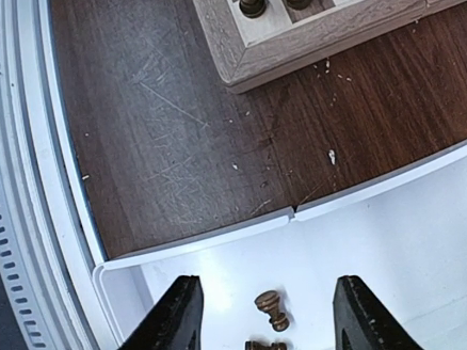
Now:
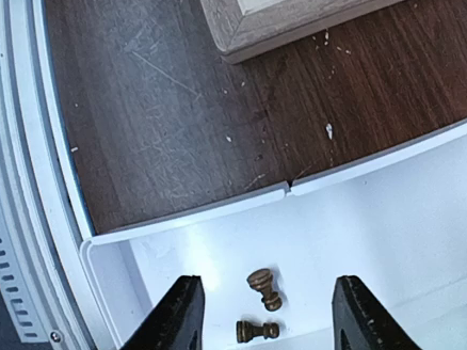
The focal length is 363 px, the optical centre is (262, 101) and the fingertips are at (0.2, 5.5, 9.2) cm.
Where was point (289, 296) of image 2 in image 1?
[296, 317]
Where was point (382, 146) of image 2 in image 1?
[384, 170]
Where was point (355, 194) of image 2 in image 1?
[358, 218]
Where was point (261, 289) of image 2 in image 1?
[269, 311]
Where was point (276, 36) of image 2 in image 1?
[278, 67]
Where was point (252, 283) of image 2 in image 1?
[259, 304]
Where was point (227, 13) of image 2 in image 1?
[230, 45]
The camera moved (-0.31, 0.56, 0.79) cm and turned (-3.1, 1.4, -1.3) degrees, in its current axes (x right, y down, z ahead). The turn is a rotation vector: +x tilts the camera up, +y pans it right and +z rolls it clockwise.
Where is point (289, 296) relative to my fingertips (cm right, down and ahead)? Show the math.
In image 1: (296, 317)
Lens distortion: too large to triangulate
Depth by eye ≈ 20.9 cm
Right of the camera ≈ 1.7 cm
Down from the camera ≈ 12.4 cm
From the fingertips = (right, down, depth) − fingertips = (1.7, 12.4, 20.9) − (0.2, 5.5, 9.2) = (1.5, 6.9, 11.7) cm
Between the fingers? no
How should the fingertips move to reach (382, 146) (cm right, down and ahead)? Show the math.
In image 1: (384, 170)
Lens distortion: too large to triangulate
Depth by eye ≈ 21.9 cm
Right of the camera ≈ 7.6 cm
Down from the camera ≈ 2.8 cm
From the fingertips = (right, down, depth) − fingertips = (7.6, 2.8, 21.9) − (0.2, 5.5, 9.2) = (7.4, -2.7, 12.7) cm
Between the fingers? no
